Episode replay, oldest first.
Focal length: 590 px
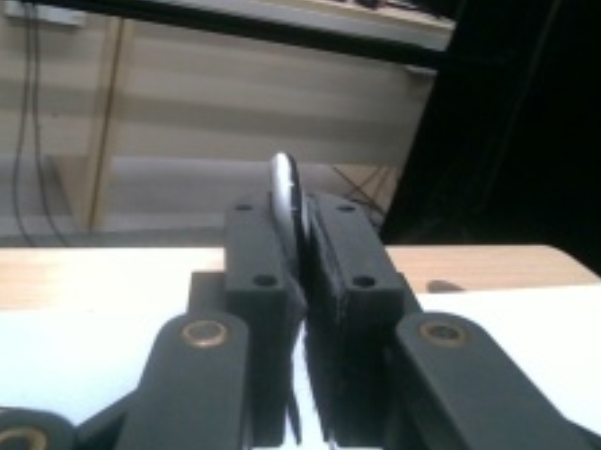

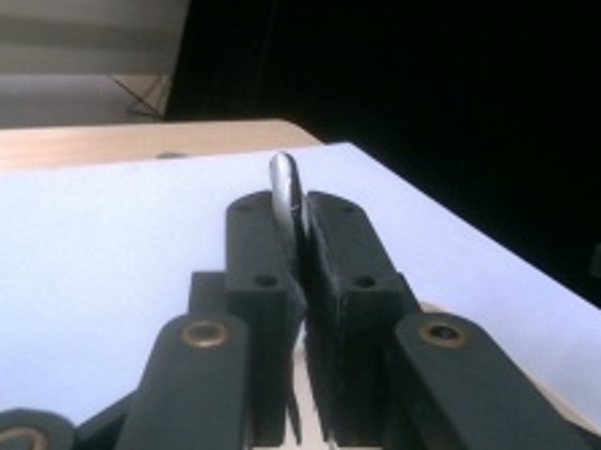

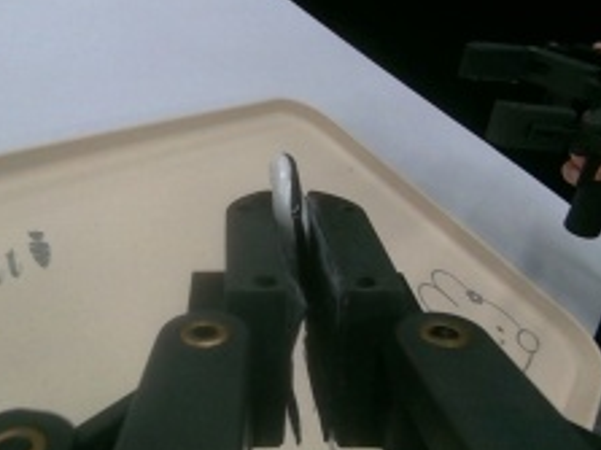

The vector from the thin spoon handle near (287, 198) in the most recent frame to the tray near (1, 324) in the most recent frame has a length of 0.14 m.
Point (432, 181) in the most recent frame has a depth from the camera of 0.47 m.
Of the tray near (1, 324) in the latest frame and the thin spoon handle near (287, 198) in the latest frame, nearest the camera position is the thin spoon handle.
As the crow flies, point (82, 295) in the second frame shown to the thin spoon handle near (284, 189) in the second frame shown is 0.26 m.
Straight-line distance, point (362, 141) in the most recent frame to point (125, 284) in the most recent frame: 0.23 m.
